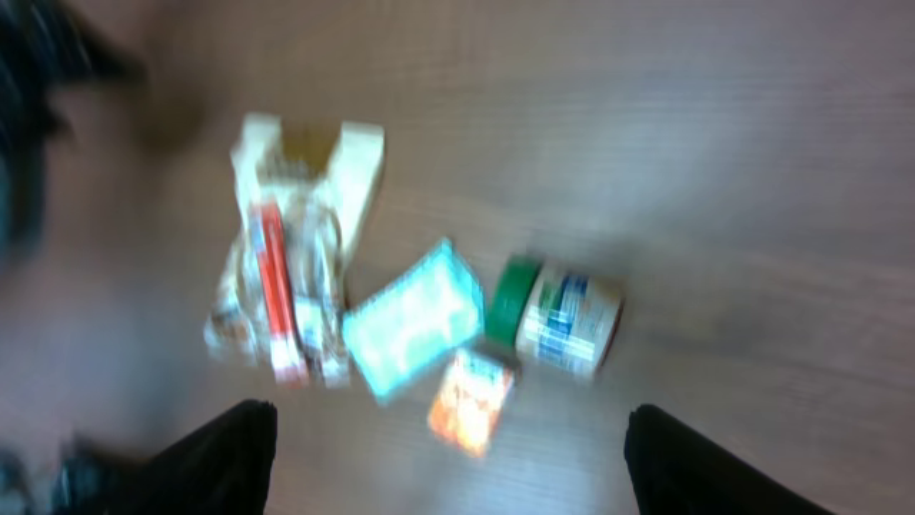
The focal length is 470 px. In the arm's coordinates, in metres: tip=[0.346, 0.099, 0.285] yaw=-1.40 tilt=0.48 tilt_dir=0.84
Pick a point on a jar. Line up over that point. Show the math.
Jar: pixel (554, 312)
Going straight down, the gripper lands at: (559, 286)
Offset right in the image ≈ -0.003 m
Offset up in the image ≈ -0.017 m
Image right, in the arm's axes = (cos(yaw), sin(yaw)) = (cos(-1.40), sin(-1.40)) = (0.170, -0.985)
Image up, in the arm's axes = (-sin(yaw), cos(yaw)) = (0.985, 0.170)
Move = offset right * image right + offset up * image up = -0.003 * (0.170, -0.985) + (-0.017) * (0.985, 0.170) = (-0.017, 0.000) m
New position = tip + move = (0.346, 0.099) + (-0.017, 0.000) = (0.329, 0.099) m
Length of the move = sqrt((-0.017)^2 + 0.000^2) = 0.017 m
Lined up already (within 0.02 m)? 0.017 < 0.02, so yes
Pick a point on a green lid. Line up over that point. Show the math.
Green lid: pixel (522, 269)
Going straight down, the gripper lands at: (559, 286)
Offset right in the image ≈ -0.029 m
Offset up in the image ≈ 0.010 m
Image right, in the arm's axes = (cos(yaw), sin(yaw)) = (cos(-1.40), sin(-1.40)) = (0.170, -0.985)
Image up, in the arm's axes = (-sin(yaw), cos(yaw)) = (0.985, 0.170)
Move = offset right * image right + offset up * image up = -0.029 * (0.170, -0.985) + 0.010 * (0.985, 0.170) = (0.005, 0.030) m
New position = tip + move = (0.346, 0.099) + (0.005, 0.030) = (0.351, 0.129) m
Length of the move = sqrt(0.005^2 + 0.030^2) = 0.030 m
Lined up already (within 0.02 m)? 0.030 >= 0.02, so no
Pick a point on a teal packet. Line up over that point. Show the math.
Teal packet: pixel (418, 319)
Going straight down, the gripper lands at: (559, 286)
Offset right in the image ≈ -0.119 m
Offset up in the image ≈ -0.037 m
Image right, in the arm's axes = (cos(yaw), sin(yaw)) = (cos(-1.40), sin(-1.40)) = (0.170, -0.985)
Image up, in the arm's axes = (-sin(yaw), cos(yaw)) = (0.985, 0.170)
Move = offset right * image right + offset up * image up = -0.119 * (0.170, -0.985) + (-0.037) * (0.985, 0.170) = (-0.057, 0.111) m
New position = tip + move = (0.346, 0.099) + (-0.057, 0.111) = (0.289, 0.210) m
Length of the move = sqrt((-0.057)^2 + 0.111^2) = 0.125 m
Lined up already (within 0.02 m)? 0.125 >= 0.02, so no
